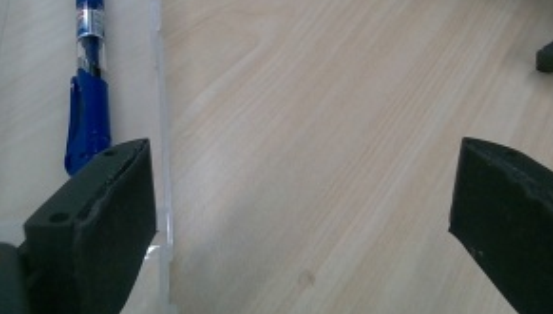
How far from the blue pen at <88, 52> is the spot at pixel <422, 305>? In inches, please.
6.4

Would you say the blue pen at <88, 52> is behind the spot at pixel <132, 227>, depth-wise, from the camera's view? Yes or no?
Yes

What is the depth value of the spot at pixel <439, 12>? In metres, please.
0.235

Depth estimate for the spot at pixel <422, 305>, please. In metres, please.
0.153

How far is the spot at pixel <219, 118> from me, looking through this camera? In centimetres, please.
17.4

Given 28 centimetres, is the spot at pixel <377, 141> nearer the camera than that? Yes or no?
Yes

